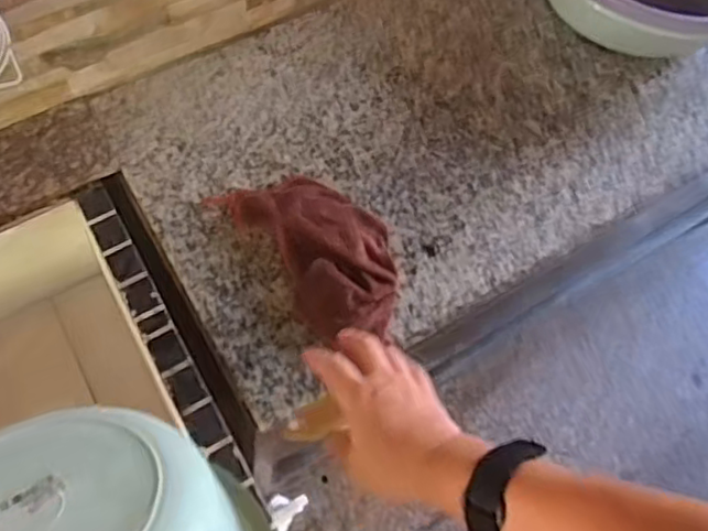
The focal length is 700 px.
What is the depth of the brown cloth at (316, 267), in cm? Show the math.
Opposite edges: (261, 187), (384, 339)
True size ~ 20.0 cm
Size in pixels = sqrt((384 - 261)**2 + (339 - 187)**2) = 196 px
Distance from the camera = focal length * true size / size in pixels = 700 * 20.0 / 196 = 71.4 cm
